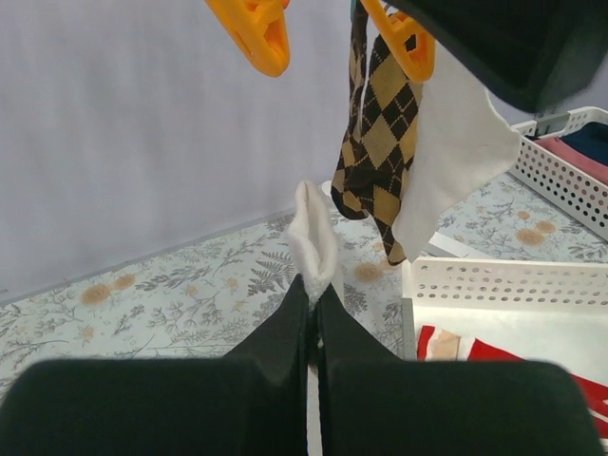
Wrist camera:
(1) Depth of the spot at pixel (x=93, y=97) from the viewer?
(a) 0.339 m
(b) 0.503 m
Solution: (b) 0.503 m
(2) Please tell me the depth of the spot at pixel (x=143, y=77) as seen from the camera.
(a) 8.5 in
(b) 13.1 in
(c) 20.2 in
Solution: (c) 20.2 in
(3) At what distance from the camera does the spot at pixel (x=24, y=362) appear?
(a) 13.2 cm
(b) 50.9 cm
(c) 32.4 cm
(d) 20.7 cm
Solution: (b) 50.9 cm
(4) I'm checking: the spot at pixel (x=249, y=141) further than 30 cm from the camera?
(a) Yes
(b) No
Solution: (a) Yes
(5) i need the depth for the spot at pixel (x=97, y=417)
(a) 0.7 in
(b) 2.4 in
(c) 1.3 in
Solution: (c) 1.3 in
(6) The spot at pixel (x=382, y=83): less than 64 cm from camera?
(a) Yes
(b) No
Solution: (a) Yes
